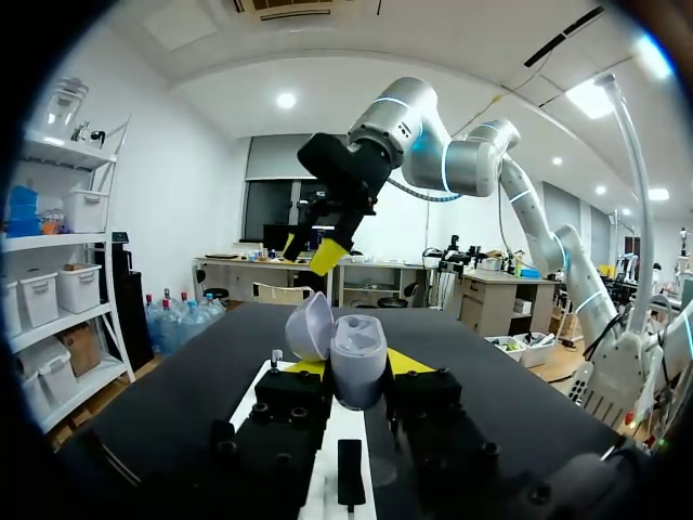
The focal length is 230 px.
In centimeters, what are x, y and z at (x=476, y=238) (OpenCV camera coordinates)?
(165.3, -35.4, 282.9)

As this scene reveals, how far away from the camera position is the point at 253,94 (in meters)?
1.691

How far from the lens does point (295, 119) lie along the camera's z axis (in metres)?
2.333

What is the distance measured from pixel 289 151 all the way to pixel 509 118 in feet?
9.246

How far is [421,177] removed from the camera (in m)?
0.383

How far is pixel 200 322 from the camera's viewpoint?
1332 mm

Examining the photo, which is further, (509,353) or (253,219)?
(253,219)

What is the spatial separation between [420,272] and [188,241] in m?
2.735

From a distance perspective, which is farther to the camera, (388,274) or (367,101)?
(388,274)

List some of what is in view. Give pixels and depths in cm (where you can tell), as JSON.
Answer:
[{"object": "pale earbud case", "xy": [356, 359], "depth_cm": 9.2}, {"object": "lid", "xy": [310, 326]}]

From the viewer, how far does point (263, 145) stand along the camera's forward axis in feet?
9.105

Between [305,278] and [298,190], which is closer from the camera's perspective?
[305,278]

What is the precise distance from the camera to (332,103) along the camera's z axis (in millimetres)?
1999

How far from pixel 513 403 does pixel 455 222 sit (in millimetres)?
2919

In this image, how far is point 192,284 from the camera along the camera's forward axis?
2.120m

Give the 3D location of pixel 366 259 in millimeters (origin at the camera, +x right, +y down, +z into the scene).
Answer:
(105, -57, 2550)

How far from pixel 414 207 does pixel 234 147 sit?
275.6 cm

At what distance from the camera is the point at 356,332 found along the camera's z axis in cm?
10.9
